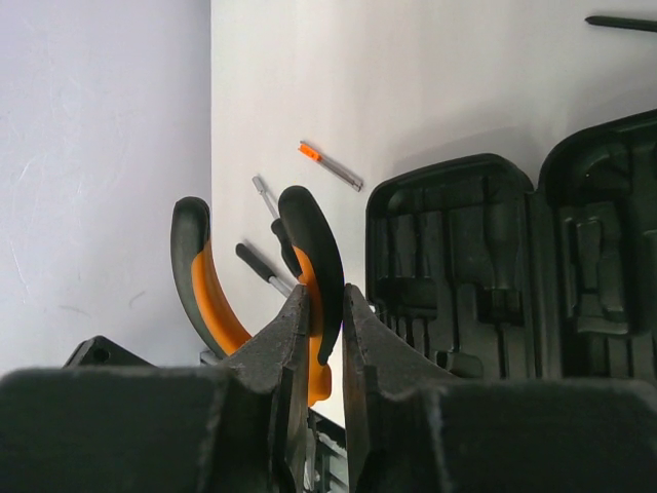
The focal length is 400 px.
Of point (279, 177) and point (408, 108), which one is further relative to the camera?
point (279, 177)

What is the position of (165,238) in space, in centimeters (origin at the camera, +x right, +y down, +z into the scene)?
(-29.9, -1.3, 72.0)

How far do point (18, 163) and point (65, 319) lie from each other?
246mm

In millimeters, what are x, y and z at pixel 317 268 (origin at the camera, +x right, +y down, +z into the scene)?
(-5, 7, 132)

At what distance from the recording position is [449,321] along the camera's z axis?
30.3 cm

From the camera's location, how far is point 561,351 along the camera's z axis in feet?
0.786

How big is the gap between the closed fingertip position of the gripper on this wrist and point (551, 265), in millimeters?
162

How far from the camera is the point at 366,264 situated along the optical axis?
36.3 cm

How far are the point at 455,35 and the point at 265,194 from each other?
31.9 centimetres

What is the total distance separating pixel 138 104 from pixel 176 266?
0.661m

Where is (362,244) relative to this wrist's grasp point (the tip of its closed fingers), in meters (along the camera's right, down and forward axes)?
(0.034, -0.018, 0.264)

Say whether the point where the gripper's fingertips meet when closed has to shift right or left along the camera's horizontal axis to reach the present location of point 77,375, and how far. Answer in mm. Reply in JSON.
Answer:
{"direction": "left", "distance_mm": 20}

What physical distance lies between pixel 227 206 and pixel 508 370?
0.512 meters

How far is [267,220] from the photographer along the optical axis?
0.560m

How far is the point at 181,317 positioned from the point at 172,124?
35.3 cm

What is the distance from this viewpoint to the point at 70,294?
0.635 m

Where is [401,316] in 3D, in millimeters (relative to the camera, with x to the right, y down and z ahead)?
(60, 61, 344)

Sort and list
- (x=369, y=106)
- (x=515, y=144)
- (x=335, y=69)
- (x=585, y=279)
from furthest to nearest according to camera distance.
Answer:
(x=335, y=69) → (x=369, y=106) → (x=515, y=144) → (x=585, y=279)

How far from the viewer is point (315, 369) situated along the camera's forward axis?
14.6cm

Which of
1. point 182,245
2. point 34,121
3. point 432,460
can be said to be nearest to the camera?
point 432,460

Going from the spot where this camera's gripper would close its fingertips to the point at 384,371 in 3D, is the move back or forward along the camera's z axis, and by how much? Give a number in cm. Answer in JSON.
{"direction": "back", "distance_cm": 7.6}

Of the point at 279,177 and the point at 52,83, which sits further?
the point at 52,83

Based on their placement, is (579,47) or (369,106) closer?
(579,47)

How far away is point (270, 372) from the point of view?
0.073 metres

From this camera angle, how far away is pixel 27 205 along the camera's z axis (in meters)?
0.595

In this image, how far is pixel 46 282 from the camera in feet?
2.015

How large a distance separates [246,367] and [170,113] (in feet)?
2.434
